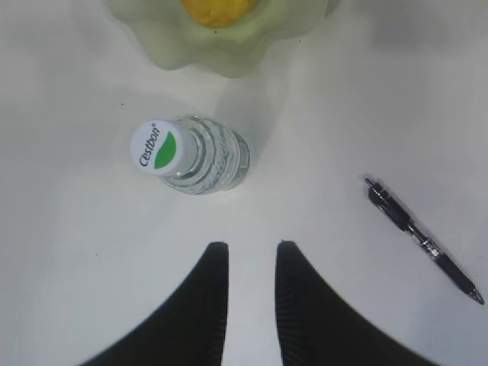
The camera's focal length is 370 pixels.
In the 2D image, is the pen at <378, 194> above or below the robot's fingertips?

The pen at <378, 194> appears above the robot's fingertips in the 2D image.

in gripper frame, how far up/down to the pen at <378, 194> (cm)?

You'd move 7.3 centimeters down.

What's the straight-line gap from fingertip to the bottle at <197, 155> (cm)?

Roughly 11.2 centimeters.

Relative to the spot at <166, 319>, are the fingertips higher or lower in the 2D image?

In the 2D image, the fingertips appear higher than the spot at <166, 319>.

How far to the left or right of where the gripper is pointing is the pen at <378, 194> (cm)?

Looks like 12.0 centimeters right.

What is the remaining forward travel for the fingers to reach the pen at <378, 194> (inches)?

8.5 inches or so.

